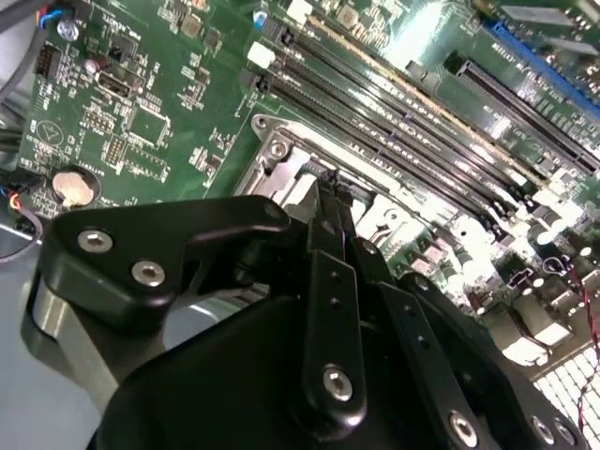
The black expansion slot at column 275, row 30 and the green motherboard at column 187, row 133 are three inches apart.
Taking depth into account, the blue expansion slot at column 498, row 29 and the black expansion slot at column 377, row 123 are two inches apart.
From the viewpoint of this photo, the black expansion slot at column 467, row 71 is six inches away.
